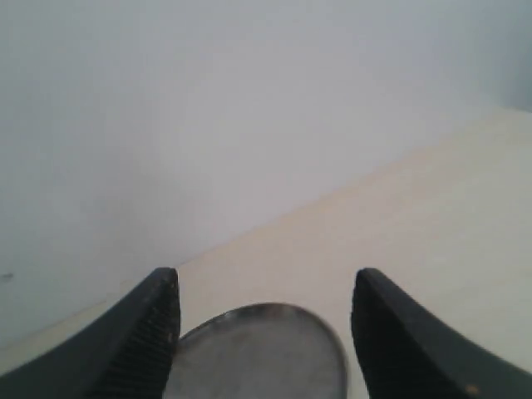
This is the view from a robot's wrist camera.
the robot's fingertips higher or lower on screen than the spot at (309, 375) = higher
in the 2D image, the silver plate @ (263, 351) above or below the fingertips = below
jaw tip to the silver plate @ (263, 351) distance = 35.5 cm
